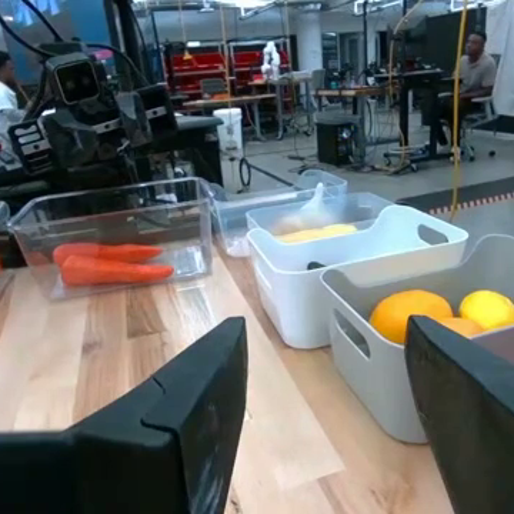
gripper tip distance to the white basket at pixel column 401, row 230:
45 centimeters
